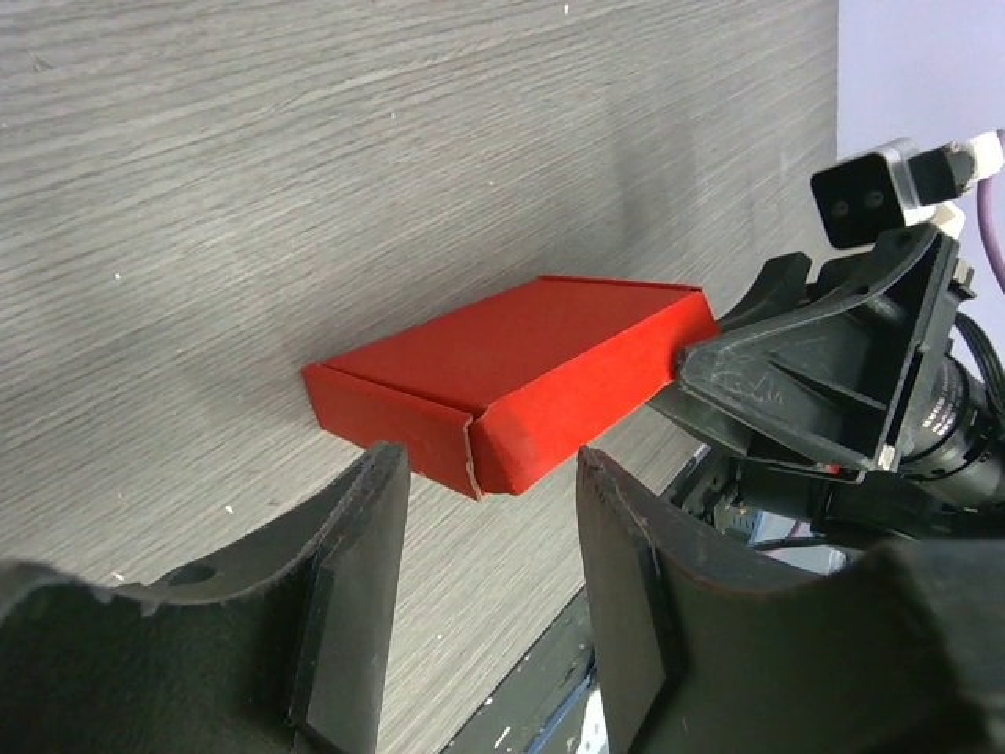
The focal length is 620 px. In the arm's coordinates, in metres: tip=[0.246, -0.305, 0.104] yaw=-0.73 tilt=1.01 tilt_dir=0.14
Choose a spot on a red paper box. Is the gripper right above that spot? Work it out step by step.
Red paper box: at (493, 391)
Going straight down, the gripper lands at: (452, 445)
Error right in the picture ≈ 0.013 m
Error up in the picture ≈ 0.012 m
Picture right, in the arm's axes = (cos(yaw), sin(yaw)) = (cos(-0.73), sin(-0.73)) = (0.745, -0.667)
Picture up, in the arm's axes = (-sin(yaw), cos(yaw)) = (0.667, 0.745)
Move = error right * picture right + error up * picture up = 0.013 * (0.745, -0.667) + 0.012 * (0.667, 0.745) = (0.018, 0.000) m
Target = tip + move = (0.246, -0.305) + (0.018, 0.000) = (0.264, -0.305) m
Distance to move = sqrt(0.018^2 + 0.000^2) = 0.018 m
Lined up (within 0.02 m)? 0.018 < 0.02, so yes
